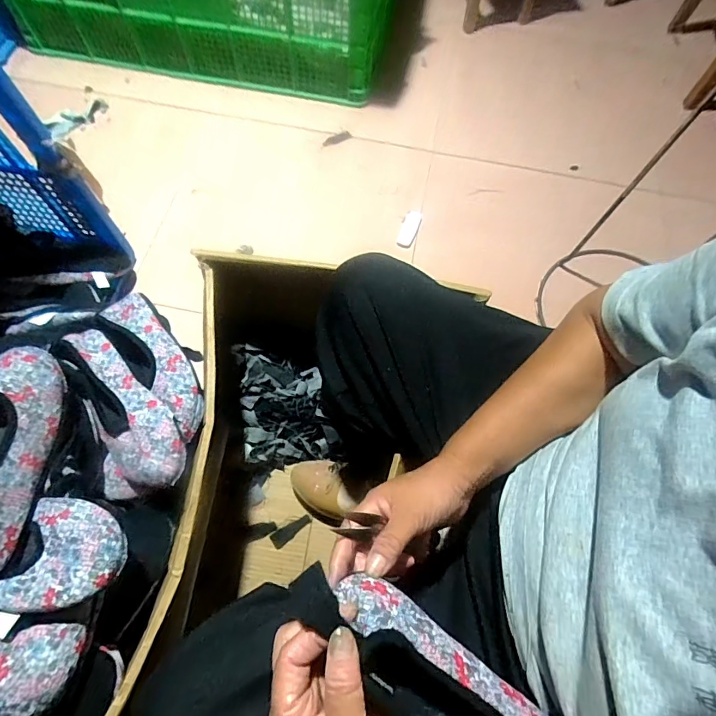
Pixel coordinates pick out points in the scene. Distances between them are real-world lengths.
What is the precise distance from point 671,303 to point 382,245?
1.08 m

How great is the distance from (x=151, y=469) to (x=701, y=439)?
21.00 inches

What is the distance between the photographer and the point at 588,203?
118.7 cm

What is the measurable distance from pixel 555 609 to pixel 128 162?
1465mm

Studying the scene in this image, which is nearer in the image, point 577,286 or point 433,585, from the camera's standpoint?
point 433,585

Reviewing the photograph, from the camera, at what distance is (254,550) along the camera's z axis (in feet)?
2.45

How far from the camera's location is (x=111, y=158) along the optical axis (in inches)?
49.90

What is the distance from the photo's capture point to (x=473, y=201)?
1.09 meters

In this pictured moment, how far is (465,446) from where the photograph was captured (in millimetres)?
397

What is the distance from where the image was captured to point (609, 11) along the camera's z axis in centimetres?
122.5

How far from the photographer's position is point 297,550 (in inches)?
29.73

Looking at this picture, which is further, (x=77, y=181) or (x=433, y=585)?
(x=77, y=181)

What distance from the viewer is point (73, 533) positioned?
44.8cm

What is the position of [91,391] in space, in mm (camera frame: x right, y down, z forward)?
(-346, 44, 563)

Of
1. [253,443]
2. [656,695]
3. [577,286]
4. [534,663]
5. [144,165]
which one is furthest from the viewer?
[144,165]

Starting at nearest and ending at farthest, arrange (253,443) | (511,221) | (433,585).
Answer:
(433,585), (253,443), (511,221)

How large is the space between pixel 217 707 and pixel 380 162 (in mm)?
1167

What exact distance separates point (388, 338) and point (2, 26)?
1648 millimetres

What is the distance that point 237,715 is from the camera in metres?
0.31

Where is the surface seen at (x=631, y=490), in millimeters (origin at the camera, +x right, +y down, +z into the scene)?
(174, 84, 276)

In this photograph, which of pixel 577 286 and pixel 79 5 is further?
pixel 79 5

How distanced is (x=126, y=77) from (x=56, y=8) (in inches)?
9.21

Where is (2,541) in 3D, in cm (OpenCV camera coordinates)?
(-34.9, 18.1, 42.7)
